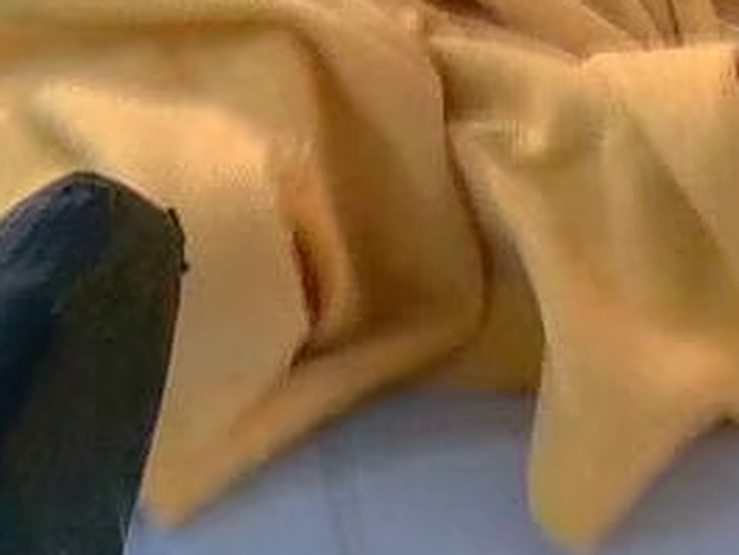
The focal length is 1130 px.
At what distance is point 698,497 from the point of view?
0.16 m

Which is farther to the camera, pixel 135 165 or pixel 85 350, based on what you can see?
pixel 135 165

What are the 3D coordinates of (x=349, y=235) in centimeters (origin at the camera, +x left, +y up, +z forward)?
(0.3, 0.6, 16.5)

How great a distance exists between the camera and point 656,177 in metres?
0.15

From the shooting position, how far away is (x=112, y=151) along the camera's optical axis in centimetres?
15.0

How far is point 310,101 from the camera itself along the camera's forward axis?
15.7cm

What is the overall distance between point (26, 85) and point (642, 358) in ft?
0.32

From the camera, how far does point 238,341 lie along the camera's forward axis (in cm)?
15.4

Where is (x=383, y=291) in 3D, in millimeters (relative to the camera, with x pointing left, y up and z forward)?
(-2, -2, 170)

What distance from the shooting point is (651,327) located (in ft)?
0.50

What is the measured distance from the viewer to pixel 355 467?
0.17 m

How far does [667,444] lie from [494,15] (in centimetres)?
7.1

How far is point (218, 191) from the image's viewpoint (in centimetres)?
14.5

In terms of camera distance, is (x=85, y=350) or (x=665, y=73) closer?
(x=85, y=350)

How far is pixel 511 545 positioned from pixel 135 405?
8.2 cm

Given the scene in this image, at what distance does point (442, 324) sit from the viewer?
17.1 centimetres

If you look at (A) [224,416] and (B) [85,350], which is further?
(A) [224,416]

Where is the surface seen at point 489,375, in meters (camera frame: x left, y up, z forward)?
(-0.019, -0.015, 0.176)

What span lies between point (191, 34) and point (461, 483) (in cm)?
7.6

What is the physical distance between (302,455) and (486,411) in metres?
0.03
